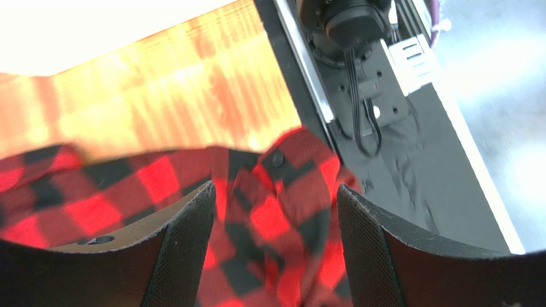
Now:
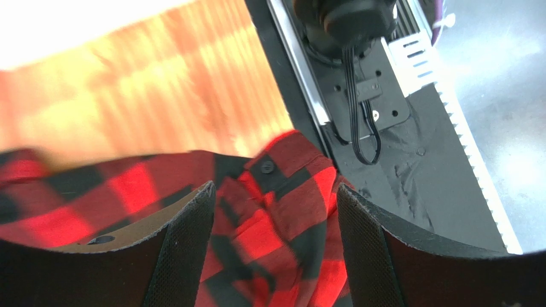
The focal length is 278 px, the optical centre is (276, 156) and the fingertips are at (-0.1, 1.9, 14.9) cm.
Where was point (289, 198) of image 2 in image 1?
[297, 187]
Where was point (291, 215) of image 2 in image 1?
[299, 203]
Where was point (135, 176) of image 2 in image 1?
[159, 168]
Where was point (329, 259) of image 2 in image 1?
[333, 242]
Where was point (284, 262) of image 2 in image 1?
[292, 244]
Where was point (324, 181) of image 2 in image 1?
[329, 172]
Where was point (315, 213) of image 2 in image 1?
[320, 201]
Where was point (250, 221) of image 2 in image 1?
[262, 207]
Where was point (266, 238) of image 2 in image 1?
[276, 223]
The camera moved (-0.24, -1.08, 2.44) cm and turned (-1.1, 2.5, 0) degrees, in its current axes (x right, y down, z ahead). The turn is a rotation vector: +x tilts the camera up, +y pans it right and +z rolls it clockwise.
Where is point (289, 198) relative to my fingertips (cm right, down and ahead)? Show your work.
In image 1: (297, 187)
Lens distortion: small
Without the rotation = (297, 187) rotated by (1.1, -2.5, 0) degrees = (285, 182)
Shift in y = 182 - 198 = -16 px
Pixels from centre = 182 - 156 = 26 px
Depth = (focal length · move down - pixels from centre · move ahead) / shift = (278 · (-1.08) - 26 · 2.44) / (-16) = (-300.24 - 63.44) / (-16) = -363.68 / (-16) = 22.7 cm
Right of the camera = (x - centre x) · depth / focal length = (289 - 276) · 22.7 / 278 = 1.1 cm
Down from the camera = (y - centre y) · depth / focal length = (198 - 156) · 22.7 / 278 = 3.4 cm
From the fingertips = (right, down, depth) - fingertips = (1.1, 3.4, 22.7) - (-0.1, 1.9, 14.9) = (1.2, 1.5, 7.8) cm
Between the fingers? no
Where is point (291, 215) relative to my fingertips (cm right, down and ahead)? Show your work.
In image 1: (299, 203)
Lens distortion: small
Without the rotation = (299, 203) rotated by (1.1, -2.5, 0) degrees = (287, 197)
Shift in y = 197 - 215 = -18 px
Pixels from centre = 197 - 156 = 41 px
Depth = (focal length · move down - pixels from centre · move ahead) / shift = (278 · (-1.08) - 41 · 2.44) / (-18) = (-300.24 - 100.04) / (-18) = -400.28 / (-18) = 22.2 cm
Right of the camera = (x - centre x) · depth / focal length = (291 - 276) · 22.2 / 278 = 1.2 cm
Down from the camera = (y - centre y) · depth / focal length = (215 - 156) · 22.2 / 278 = 4.7 cm
From the fingertips = (right, down, depth) - fingertips = (1.2, 4.7, 22.2) - (-0.1, 1.9, 14.9) = (1.3, 2.8, 7.3) cm
Between the fingers? no
